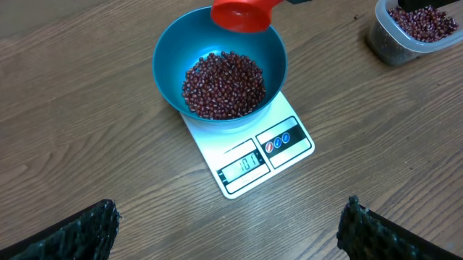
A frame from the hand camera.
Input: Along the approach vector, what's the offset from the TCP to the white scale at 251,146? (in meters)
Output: 0.226 meters
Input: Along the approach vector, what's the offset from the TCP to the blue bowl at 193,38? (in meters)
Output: 0.295 meters
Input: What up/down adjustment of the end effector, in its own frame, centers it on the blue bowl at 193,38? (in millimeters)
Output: 42 millimeters up
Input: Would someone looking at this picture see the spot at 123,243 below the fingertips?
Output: yes
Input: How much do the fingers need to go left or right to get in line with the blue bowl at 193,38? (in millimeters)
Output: 57 millimeters to the left
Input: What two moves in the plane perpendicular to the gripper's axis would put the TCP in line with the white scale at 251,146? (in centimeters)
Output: 2.7 centimeters to the right, then 9.9 centimeters down
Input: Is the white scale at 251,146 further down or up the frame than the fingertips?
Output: up
